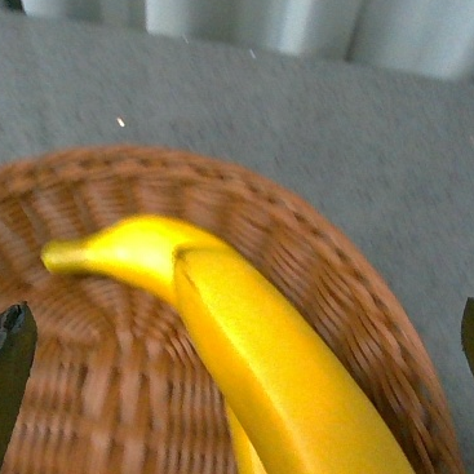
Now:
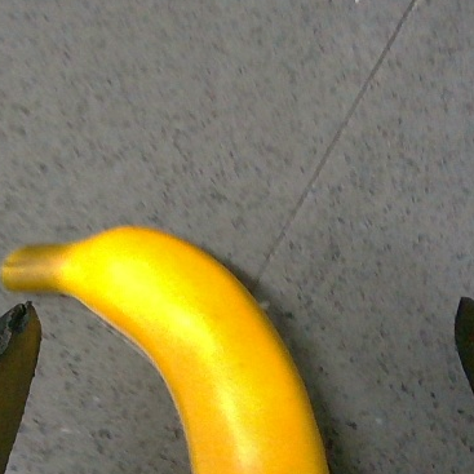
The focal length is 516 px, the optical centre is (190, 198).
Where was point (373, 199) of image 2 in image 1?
out of view
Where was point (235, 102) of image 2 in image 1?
out of view
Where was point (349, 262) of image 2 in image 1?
out of view
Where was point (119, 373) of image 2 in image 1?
out of view
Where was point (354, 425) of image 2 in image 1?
out of view
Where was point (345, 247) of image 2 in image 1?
out of view
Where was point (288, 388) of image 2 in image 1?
out of view
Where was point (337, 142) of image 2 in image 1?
out of view
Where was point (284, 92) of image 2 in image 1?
out of view
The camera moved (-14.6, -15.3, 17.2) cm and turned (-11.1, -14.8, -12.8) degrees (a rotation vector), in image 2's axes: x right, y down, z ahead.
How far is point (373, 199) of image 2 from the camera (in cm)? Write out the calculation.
Match in image 1: out of view, so can't triangulate
Depth by eye ≈ 19.9 cm
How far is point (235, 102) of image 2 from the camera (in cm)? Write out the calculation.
Match in image 1: out of view, so can't triangulate
Depth by eye ≈ 22.5 cm
